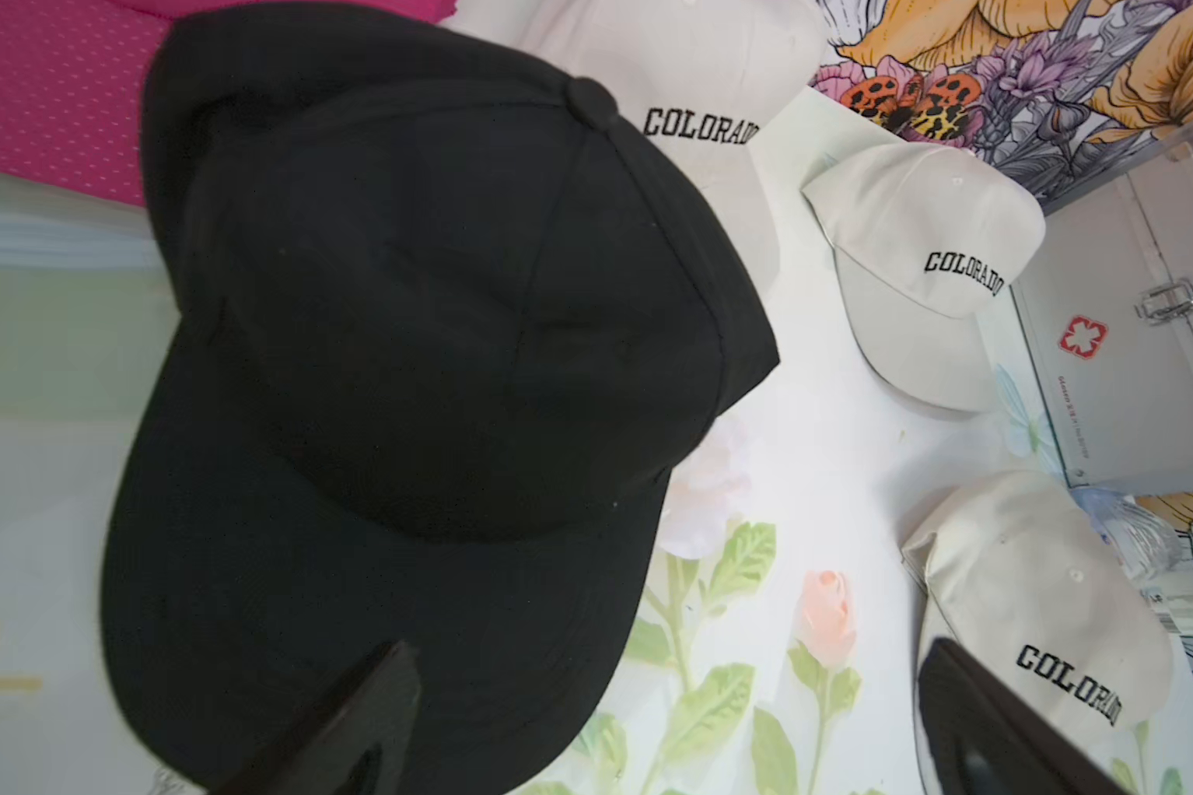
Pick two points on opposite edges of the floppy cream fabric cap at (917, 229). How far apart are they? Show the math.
True span ≈ 18.5 cm
Endpoints: (876, 371), (942, 146)
Span in the image = √((942 - 876)² + (371 - 146)²) = 234 px
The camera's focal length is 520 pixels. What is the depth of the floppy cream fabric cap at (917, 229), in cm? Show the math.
Distance = focal length · true span / span in the image = 520 · 18.5 / 234 = 41.1 cm
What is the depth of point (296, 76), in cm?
12.6
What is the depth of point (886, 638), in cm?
31.8
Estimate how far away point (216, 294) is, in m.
0.136
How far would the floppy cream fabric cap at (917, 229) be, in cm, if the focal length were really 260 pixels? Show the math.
Distance = focal length · true span / span in the image = 260 · 18.5 / 234 = 20.6 cm
